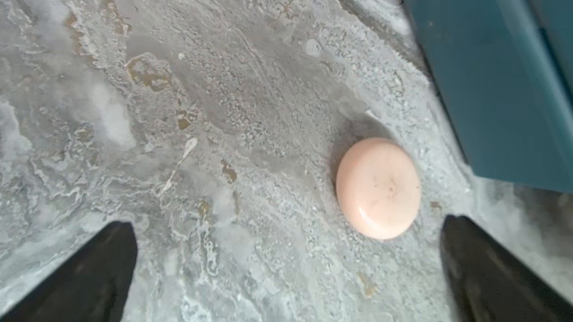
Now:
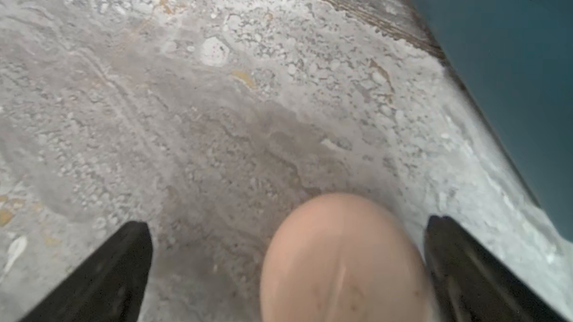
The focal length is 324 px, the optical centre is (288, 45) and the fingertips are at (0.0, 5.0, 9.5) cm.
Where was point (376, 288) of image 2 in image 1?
[400, 181]
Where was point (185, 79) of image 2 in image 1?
[295, 60]
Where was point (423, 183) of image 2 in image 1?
[413, 142]
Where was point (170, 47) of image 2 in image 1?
[288, 39]
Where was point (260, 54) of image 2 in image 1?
[338, 55]
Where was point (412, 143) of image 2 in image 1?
[410, 120]
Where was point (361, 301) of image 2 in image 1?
[394, 187]
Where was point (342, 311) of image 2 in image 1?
[386, 190]
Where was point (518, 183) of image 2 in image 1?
[458, 150]
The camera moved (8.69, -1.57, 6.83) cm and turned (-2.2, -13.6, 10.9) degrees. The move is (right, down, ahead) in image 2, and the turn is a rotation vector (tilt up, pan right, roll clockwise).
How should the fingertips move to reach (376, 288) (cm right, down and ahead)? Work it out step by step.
Same point in image 1: (400, 181)
Lens distortion: small
Corrected for the turn = (400, 181) rotated by (2.2, 13.6, -10.9) degrees = (520, 149)
Shift in x = 520 − 376 = 144 px
Pixels from centre = 520 − 288 = 232 px
Depth = (focal length × move right − pixels from centre × move ahead) / shift = (324 × 8.69 − 232 × 6.83) / 144 = (2815.56 − 1584.56) / 144 = 1231 / 144 = 8.5 cm
Right of the camera ≈ 2.4 cm
Down from the camera ≈ 5.9 cm
From the fingertips = (right, down, depth) − fingertips = (2.4, 5.9, 8.5) − (0.0, 5.0, 9.5) = (2.4, 0.9, -1.0) cm
Between the fingers? maybe
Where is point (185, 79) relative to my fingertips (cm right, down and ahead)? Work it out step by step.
Same point in image 1: (295, 60)
Lens distortion: small
Corrected for the turn = (295, 60) rotated by (2.2, 13.6, -10.9) degrees = (375, 39)
Shift in x = 375 − 185 = 190 px
Pixels from centre = 375 − 288 = 87 px
Depth = (focal length × move right − pixels from centre × move ahead) / shift = (324 × 8.69 − 87 × 6.83) / 190 = (2815.56 − 594.21) / 190 = 2221.35 / 190 = 11.7 cm
Right of the camera = (x − centre x) × depth / focal length = (185 − 288) × 11.7 / 324 = -3.7 cm
Down from the camera = (y − centre y) × depth / focal length = (79 − 45) × 11.7 / 324 = 1.2 cm
From the fingertips = (right, down, depth) − fingertips = (-3.7, 1.2, 11.7) − (0.0, 5.0, 9.5) = (-3.7, -3.8, 2.2) cm
Between the fingers? no
